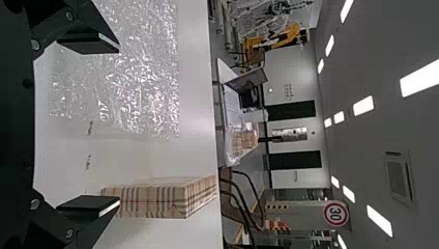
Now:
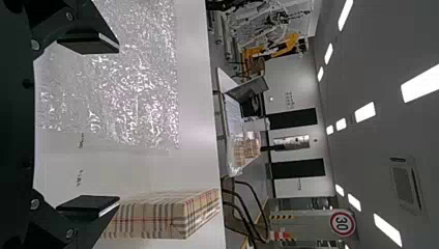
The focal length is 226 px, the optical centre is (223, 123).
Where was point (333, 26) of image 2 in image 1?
[336, 17]
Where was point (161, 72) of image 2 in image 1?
[163, 63]
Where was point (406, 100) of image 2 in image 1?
[404, 94]
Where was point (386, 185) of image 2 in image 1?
[380, 178]
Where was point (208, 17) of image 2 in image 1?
[209, 5]
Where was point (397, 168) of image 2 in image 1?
[391, 162]
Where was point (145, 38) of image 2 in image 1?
[148, 30]
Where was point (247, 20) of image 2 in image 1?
[248, 9]
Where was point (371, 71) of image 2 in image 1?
[371, 64]
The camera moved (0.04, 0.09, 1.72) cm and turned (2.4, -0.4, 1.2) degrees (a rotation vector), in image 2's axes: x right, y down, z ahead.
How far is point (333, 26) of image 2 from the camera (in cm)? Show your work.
In image 1: (336, 17)
Lens distortion: small
Without the rotation = (336, 17) rotated by (-2.4, 0.4, -1.2) degrees = (334, 26)
Parallax in x = 334 - 333 = 1 px, too small to triangulate
Estimated depth ≈ 647.2 cm
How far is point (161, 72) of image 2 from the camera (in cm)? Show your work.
In image 1: (163, 63)
Lens distortion: small
Without the rotation = (163, 63) rotated by (-2.4, 0.4, -1.2) degrees = (164, 74)
Parallax in x = 164 - 161 = 3 px, too small to triangulate
Estimated depth ≈ 36.0 cm
